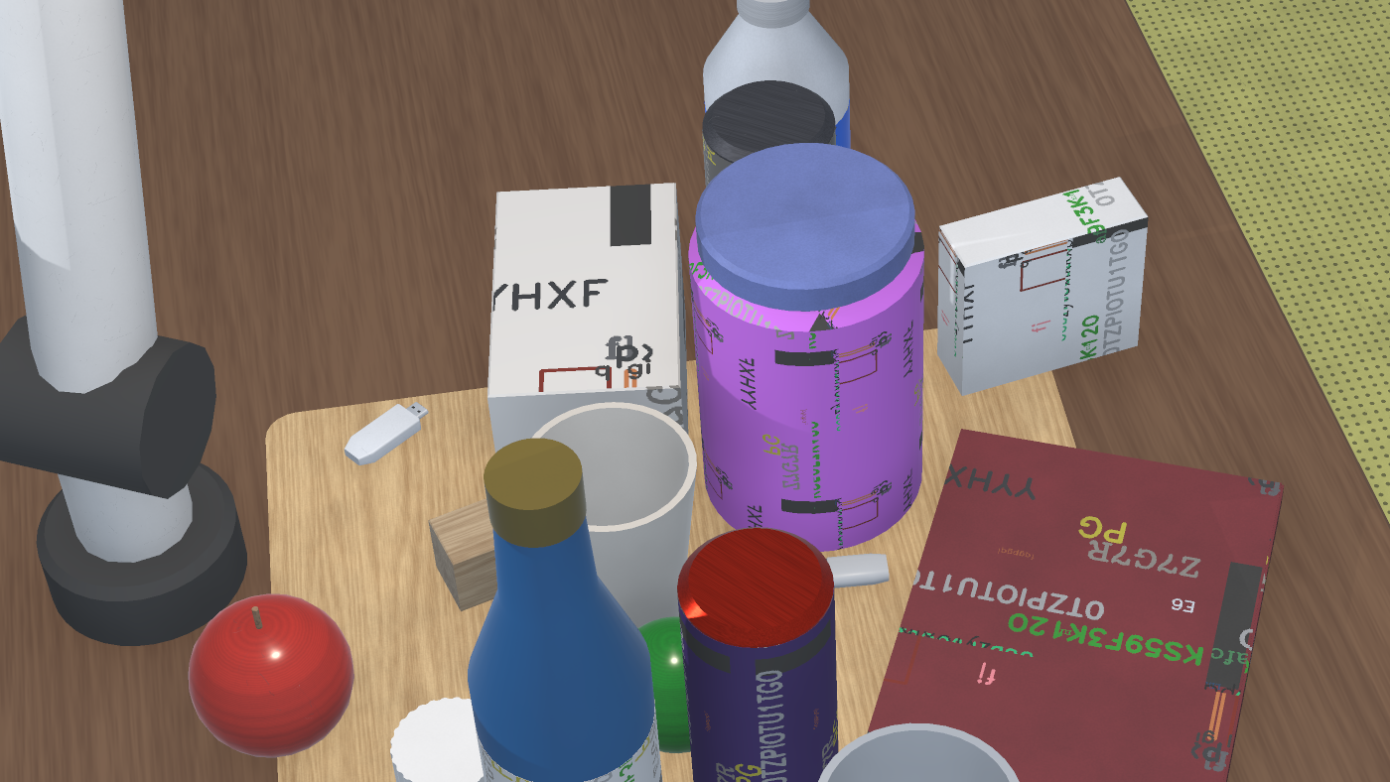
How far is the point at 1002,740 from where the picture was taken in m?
1.048

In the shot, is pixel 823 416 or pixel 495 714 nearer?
pixel 495 714

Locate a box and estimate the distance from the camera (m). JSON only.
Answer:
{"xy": [1041, 285], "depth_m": 1.162}

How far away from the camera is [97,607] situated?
3.613 feet

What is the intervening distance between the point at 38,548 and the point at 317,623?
0.446ft

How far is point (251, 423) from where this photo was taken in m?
1.205

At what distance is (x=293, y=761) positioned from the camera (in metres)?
1.075

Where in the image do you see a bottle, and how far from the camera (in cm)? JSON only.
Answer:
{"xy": [556, 638], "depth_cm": 88.5}

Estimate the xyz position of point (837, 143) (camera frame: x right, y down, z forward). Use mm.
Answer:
(60, -104, 1190)

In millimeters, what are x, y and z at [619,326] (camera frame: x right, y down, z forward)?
(-30, -26, 1125)

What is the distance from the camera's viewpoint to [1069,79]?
4.392ft

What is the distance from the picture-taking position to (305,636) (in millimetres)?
1049

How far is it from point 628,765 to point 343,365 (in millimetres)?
355

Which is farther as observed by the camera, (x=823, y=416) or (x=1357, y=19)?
(x=1357, y=19)

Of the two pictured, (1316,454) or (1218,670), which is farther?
(1316,454)

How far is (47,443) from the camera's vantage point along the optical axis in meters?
1.054

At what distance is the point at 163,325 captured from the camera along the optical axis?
49.24 inches

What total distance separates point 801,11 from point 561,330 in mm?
165

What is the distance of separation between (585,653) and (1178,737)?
26.7cm
